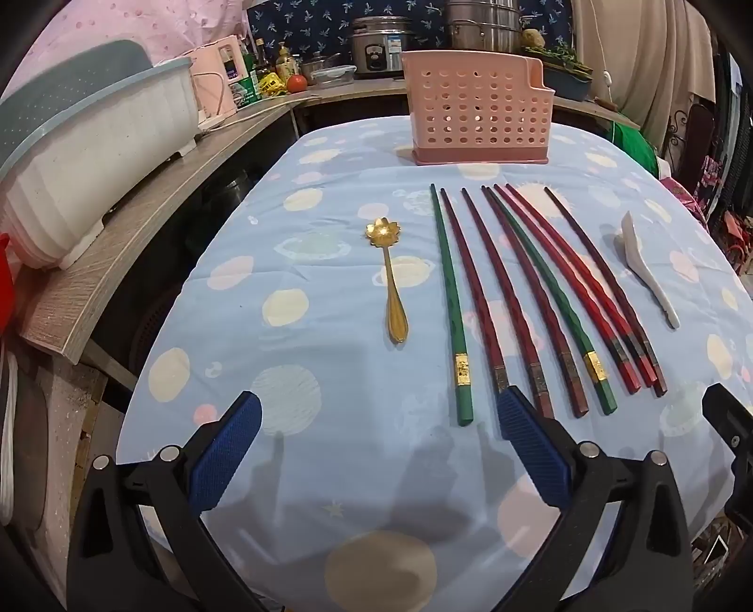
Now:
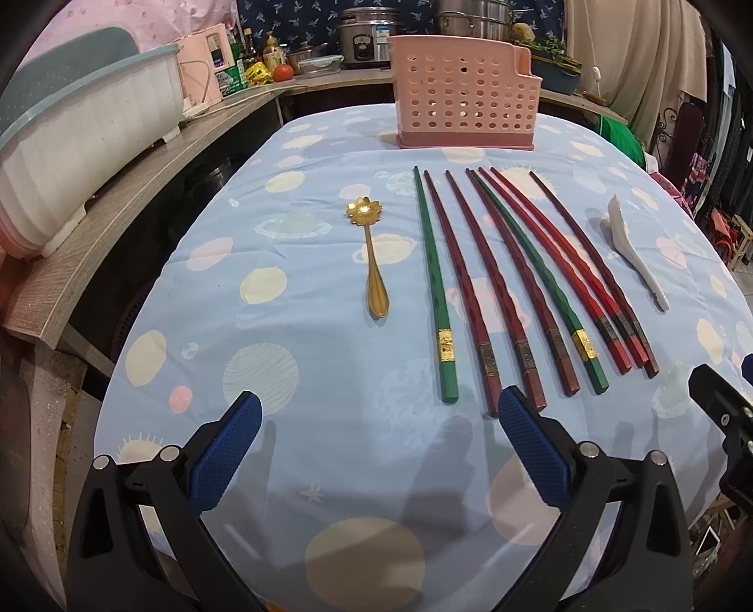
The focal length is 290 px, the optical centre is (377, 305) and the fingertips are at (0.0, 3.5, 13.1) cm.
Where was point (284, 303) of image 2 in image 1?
[306, 326]
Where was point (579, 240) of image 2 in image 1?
[592, 259]
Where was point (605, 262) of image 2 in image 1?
[618, 280]
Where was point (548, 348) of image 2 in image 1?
[560, 371]
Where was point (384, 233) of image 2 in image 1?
[402, 255]
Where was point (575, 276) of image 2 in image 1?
[588, 297]
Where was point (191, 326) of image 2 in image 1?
[214, 345]
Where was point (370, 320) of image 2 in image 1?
[389, 344]
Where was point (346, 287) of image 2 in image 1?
[366, 310]
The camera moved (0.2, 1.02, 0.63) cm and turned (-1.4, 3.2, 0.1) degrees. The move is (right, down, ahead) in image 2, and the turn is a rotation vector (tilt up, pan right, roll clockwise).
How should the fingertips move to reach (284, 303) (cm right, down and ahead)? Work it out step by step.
Match in image 1: (306, 326)
Lens distortion: small
Corrected for the turn = (306, 326) rotated by (1.4, -3.2, -0.1) degrees = (289, 319)
Disparity in y = 319 - 303 = 16 px
Pixels from centre = 319 - 305 = 14 px
Depth = (focal length * move down - pixels from centre * move ahead) / disparity = (290 * 1.02 - 14 * 0.63) / 16 = (295.8 - 8.82) / 16 = 286.98 / 16 = 17.9 cm
Right of the camera: about -5.9 cm
Down from the camera: about -0.1 cm
Offset = (right, down, depth) - fingertips = (-5.9, -0.1, 17.9) - (0.0, 3.5, 13.1) = (-5.9, -3.6, 4.8) cm
If I closed now, would that point be between the fingertips? no
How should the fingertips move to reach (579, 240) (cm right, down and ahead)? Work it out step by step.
Match in image 1: (592, 259)
Lens distortion: too large to triangulate
Depth: about 19.4 cm
Right of the camera: about 16.8 cm
Down from the camera: about -5.4 cm
Offset = (right, down, depth) - fingertips = (16.8, -5.4, 19.4) - (0.0, 3.5, 13.1) = (16.8, -8.9, 6.3) cm
If I closed now, would that point be between the fingertips? no
